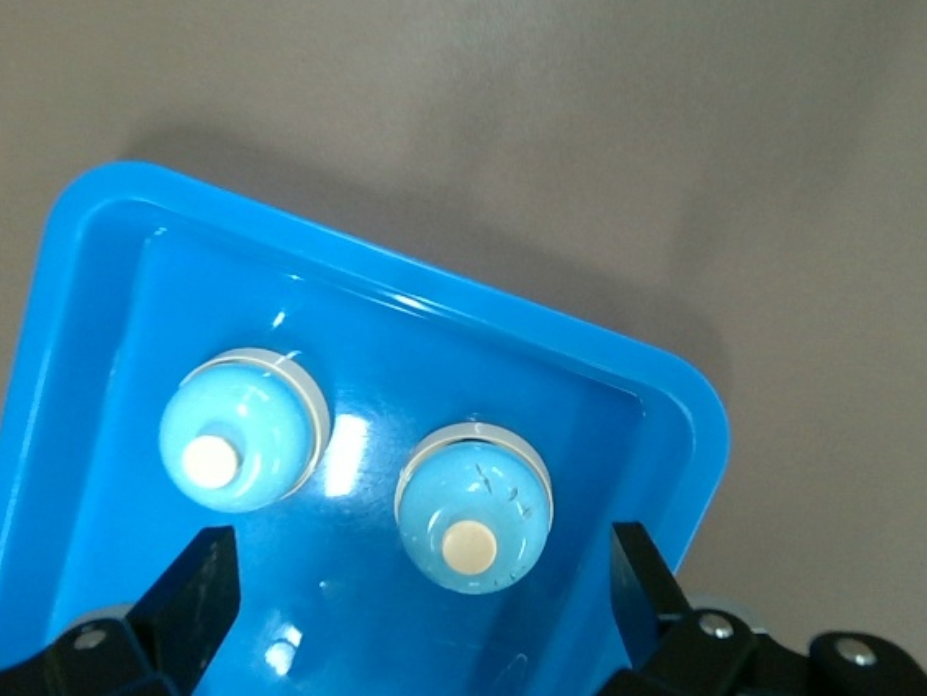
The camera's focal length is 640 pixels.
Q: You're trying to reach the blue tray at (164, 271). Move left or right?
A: left
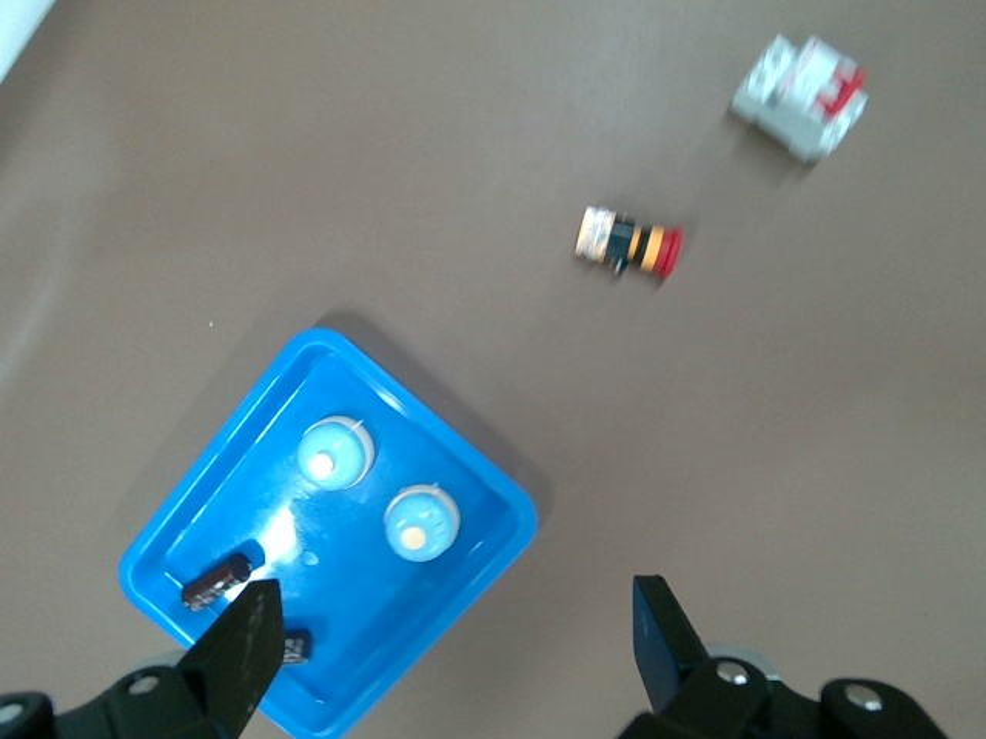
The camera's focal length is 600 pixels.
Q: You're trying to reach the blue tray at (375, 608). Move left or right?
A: left
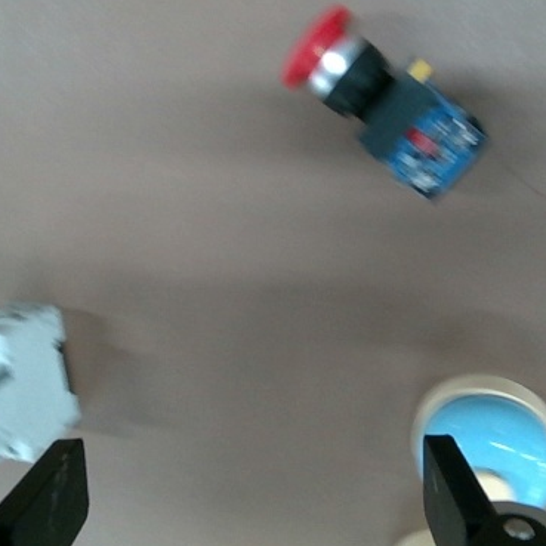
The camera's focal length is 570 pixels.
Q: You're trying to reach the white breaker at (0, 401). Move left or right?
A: left
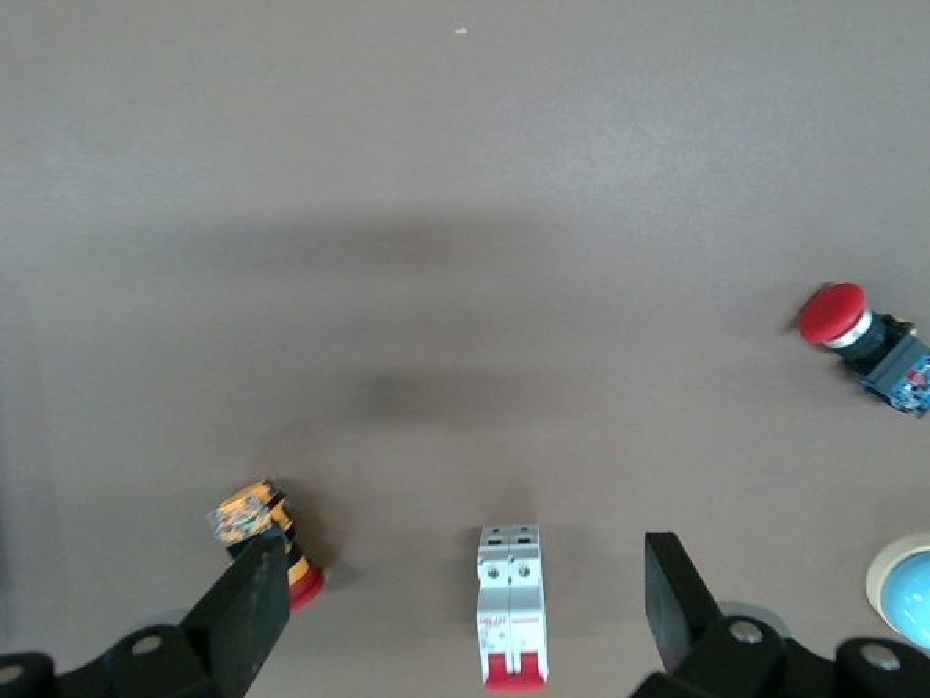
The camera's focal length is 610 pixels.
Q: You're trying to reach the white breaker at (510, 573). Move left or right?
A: right
